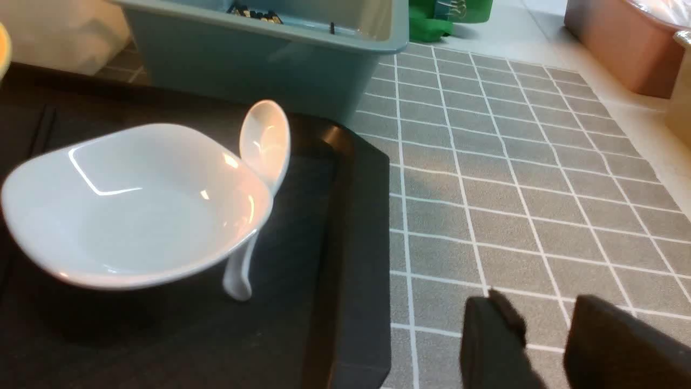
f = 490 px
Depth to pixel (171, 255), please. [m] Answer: 0.273 m
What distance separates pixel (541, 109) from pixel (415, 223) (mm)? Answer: 287 mm
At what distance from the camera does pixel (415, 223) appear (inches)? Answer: 13.9 in
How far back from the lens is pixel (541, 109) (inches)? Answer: 21.8 in
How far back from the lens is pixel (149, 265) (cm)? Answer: 26.5 cm
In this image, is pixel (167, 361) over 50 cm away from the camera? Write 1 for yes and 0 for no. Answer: 0
